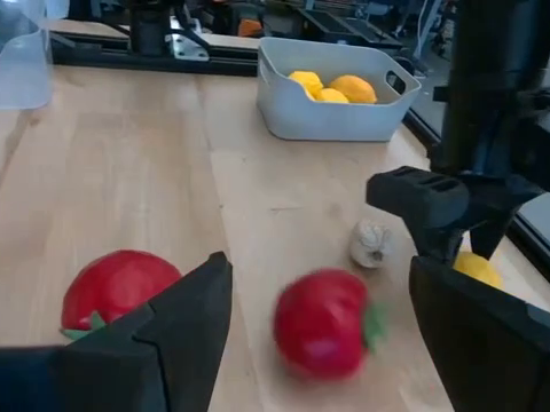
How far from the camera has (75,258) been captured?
28.7 centimetres

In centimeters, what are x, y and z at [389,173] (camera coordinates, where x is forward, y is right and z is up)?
(23.8, 7.4, 2.1)

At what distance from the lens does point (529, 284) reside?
13.60 inches

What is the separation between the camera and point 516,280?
1.133ft

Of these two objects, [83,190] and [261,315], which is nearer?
[261,315]

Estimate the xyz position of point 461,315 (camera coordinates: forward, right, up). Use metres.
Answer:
(0.077, 0.040, -0.023)

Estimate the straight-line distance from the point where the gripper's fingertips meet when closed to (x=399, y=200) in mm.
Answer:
133

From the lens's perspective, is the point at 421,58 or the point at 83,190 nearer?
the point at 83,190

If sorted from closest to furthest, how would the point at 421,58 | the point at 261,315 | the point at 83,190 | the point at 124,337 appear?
the point at 124,337
the point at 261,315
the point at 83,190
the point at 421,58

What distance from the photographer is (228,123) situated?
47.8 cm

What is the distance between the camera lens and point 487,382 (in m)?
0.069

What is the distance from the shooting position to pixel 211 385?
87 mm

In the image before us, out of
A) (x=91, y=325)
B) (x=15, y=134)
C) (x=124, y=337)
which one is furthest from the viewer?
(x=15, y=134)

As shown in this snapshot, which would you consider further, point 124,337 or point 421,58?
point 421,58

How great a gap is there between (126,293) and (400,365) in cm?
19.3

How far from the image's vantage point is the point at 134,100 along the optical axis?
483mm

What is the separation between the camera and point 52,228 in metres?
0.305

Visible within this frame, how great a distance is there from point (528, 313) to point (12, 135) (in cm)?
45.7

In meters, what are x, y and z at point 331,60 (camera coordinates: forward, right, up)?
(0.541, 0.083, 0.213)

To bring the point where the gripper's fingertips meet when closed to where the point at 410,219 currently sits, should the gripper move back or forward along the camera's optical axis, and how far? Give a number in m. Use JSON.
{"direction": "forward", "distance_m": 0.113}

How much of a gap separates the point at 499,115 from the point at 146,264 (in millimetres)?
237

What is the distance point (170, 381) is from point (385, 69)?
55.7 centimetres

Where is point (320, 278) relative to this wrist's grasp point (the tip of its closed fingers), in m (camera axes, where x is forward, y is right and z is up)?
(0.122, 0.014, -0.026)

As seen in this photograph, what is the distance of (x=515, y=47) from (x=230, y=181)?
0.266 meters

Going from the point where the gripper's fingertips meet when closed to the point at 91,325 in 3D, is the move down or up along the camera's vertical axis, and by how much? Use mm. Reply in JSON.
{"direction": "down", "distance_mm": 43}

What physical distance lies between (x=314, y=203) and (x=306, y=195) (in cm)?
1.4

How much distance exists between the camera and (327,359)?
21.1 cm
